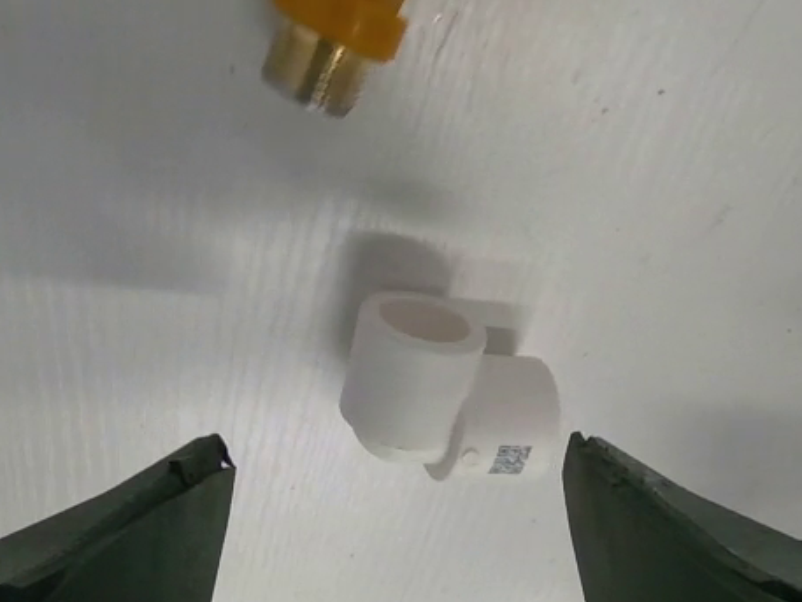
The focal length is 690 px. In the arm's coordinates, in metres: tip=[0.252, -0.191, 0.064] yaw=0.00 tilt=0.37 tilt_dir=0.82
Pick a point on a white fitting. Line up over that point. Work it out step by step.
White fitting: at (415, 351)
Going straight down, the gripper lands at: (372, 381)
Offset right in the image ≈ 0.009 m
Offset up in the image ≈ 0.010 m
Image right, in the arm's axes = (cos(yaw), sin(yaw)) = (cos(0.00), sin(0.00)) = (1.000, 0.000)
Image up, in the arm's axes = (-sin(yaw), cos(yaw)) = (0.000, 1.000)
Move = offset right · image right + offset up · image up = 0.009 · (1.000, 0.000) + 0.010 · (0.000, 1.000) = (0.009, 0.010) m
Goal = tip + move = (0.252, -0.191) + (0.009, 0.010) = (0.261, -0.181) m
Length of the move = √(0.009² + 0.010²) = 0.013 m
Lined up before the move (within 0.02 m)? 0.013 < 0.02, so yes
